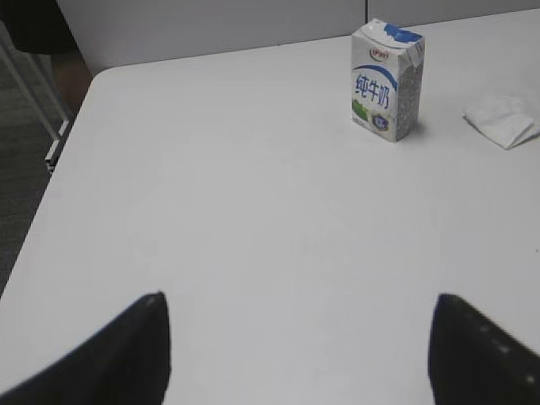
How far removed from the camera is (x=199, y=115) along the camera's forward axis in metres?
0.58

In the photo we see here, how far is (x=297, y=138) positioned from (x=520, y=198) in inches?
8.88

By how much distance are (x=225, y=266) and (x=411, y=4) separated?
0.44 meters

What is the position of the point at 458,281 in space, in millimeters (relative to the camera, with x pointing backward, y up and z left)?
(-385, -62, -148)

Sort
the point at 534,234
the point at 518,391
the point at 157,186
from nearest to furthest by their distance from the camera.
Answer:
the point at 518,391 < the point at 534,234 < the point at 157,186

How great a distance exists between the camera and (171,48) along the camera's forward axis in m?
0.66

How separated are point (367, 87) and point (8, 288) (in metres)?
0.38

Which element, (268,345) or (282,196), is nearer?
(268,345)

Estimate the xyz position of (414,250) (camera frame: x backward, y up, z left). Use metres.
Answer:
(-0.411, -0.040, -0.121)

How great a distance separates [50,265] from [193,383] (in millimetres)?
186

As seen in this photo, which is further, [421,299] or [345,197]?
[345,197]

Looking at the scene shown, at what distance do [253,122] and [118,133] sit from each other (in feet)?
0.52

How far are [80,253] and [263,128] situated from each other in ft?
0.75

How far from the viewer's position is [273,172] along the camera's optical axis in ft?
1.63

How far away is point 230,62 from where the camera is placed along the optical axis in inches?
25.70

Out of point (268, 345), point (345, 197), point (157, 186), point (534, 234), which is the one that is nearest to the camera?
point (268, 345)

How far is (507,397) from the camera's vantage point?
0.08 m

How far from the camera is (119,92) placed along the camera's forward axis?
0.64 m

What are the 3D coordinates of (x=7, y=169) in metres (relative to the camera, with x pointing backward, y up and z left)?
(-1.631, 0.105, 0.844)

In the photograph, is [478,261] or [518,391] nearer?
[518,391]

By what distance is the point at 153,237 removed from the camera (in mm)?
459

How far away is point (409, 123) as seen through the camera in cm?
50.8

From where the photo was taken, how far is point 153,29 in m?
0.64
